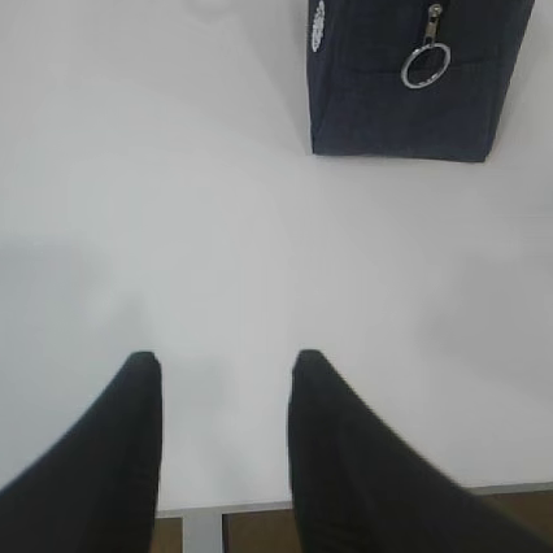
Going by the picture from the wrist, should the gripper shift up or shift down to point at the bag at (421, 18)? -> up
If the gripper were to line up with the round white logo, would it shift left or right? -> right
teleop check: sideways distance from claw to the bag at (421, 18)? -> 115mm right
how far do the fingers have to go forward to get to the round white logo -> around 369mm
